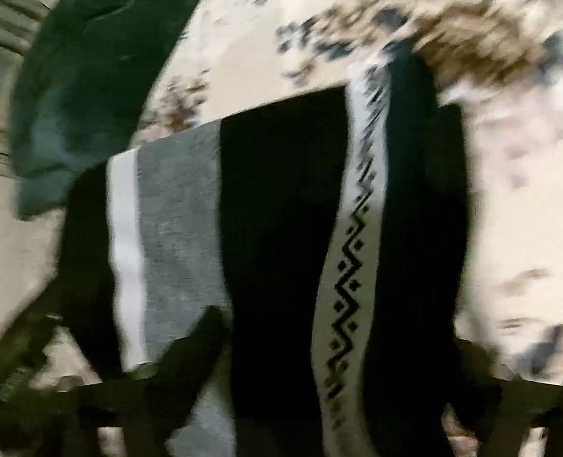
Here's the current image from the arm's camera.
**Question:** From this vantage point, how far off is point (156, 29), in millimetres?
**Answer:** It's about 375 millimetres away.

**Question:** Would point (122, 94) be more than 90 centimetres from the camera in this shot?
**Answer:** nope

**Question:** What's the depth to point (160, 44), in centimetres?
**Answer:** The depth is 39.1 centimetres.

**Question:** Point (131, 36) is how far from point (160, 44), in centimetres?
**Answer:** Roughly 5.5 centimetres in a straight line.

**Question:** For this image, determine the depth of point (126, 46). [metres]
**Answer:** 0.349 metres from the camera.

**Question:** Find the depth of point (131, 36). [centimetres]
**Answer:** It's roughly 34.8 centimetres from the lens.

